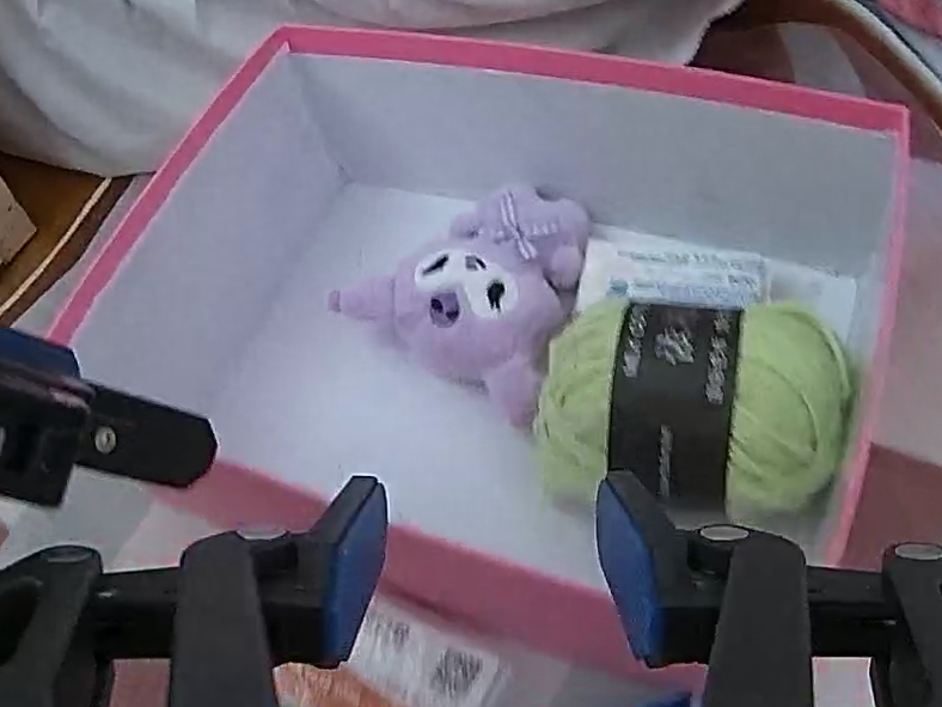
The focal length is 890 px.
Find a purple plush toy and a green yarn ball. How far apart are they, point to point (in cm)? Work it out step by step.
Purple plush toy: at (477, 305), depth ≈ 37.3 cm
Green yarn ball: at (795, 382), depth ≈ 28.6 cm
Offset across the image ≈ 11.0 cm
Depth offset = 37.3 - 28.6 = 8.7 cm
Straight-line distance = √(offset across the image² + depth offset²) = √(11.0² + 8.7²) = 14.0 cm
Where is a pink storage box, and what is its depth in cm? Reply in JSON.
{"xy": [337, 154], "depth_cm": 46.8}
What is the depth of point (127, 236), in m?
0.341
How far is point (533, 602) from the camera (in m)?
0.253
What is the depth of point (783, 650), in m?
0.071
